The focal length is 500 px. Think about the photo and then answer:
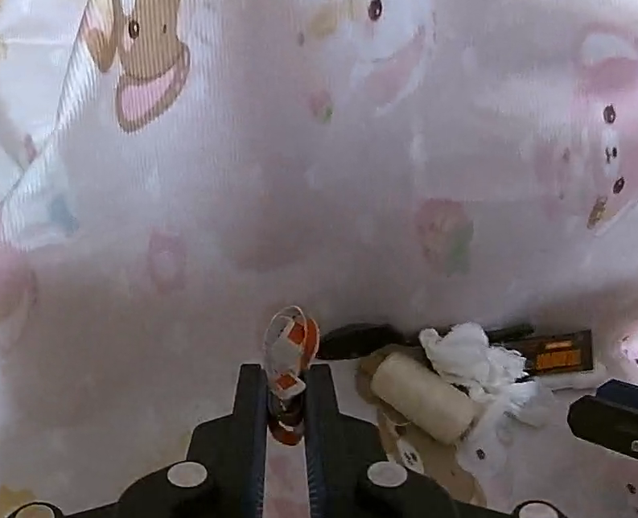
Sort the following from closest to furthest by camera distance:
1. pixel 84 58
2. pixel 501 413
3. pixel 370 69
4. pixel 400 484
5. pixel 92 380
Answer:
1. pixel 400 484
2. pixel 84 58
3. pixel 370 69
4. pixel 92 380
5. pixel 501 413

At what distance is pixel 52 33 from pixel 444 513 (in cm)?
27.5

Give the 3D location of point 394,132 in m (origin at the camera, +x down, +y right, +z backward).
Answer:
(-0.045, 0.027, -0.171)

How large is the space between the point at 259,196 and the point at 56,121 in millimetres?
81

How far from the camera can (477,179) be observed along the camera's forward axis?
18.0 centimetres

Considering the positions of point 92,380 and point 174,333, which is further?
point 174,333

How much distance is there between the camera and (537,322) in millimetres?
235

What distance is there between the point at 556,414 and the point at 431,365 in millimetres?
82

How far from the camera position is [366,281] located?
207 millimetres

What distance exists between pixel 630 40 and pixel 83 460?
0.881 feet

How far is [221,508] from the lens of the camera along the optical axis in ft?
0.246

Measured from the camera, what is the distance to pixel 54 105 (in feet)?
0.722

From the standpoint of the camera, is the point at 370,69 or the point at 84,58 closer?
the point at 84,58

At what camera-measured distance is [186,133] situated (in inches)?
6.64

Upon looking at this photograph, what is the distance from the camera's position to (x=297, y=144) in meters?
0.167

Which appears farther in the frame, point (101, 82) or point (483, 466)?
point (483, 466)

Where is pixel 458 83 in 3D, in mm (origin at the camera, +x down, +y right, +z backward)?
(-61, 50, -162)

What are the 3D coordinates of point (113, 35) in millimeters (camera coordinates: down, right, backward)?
(-70, -63, -134)

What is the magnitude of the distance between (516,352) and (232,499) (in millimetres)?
180

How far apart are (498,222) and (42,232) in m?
0.165

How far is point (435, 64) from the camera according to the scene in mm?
159

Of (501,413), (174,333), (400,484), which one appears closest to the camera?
(400,484)

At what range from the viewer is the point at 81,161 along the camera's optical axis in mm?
136
